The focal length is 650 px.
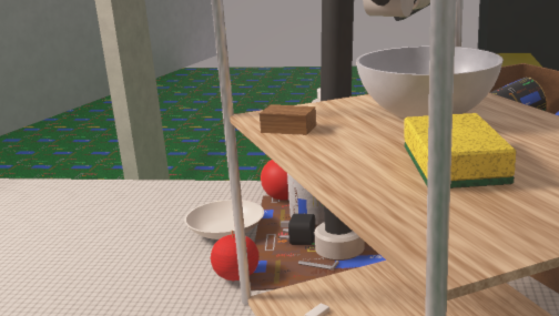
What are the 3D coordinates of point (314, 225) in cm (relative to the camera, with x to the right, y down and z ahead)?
(5.3, 10.2, 97.4)

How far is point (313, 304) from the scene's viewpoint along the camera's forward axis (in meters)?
0.794

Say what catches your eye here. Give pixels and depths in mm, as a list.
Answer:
- block (287, 120): 657 mm
- sponge (469, 151): 492 mm
- bowl (221, 218): 1057 mm

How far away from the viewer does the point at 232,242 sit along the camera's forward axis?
2.813ft

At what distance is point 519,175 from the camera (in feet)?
1.690

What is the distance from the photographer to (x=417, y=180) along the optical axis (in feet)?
1.711

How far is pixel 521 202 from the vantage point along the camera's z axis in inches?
18.35

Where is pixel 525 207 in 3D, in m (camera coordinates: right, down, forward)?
(0.179, 0.036, 0.457)

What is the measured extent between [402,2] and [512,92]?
0.685 feet

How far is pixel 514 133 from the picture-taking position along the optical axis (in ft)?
2.029

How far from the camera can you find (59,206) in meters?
1.176

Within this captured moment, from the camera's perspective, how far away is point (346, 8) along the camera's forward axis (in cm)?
82.0
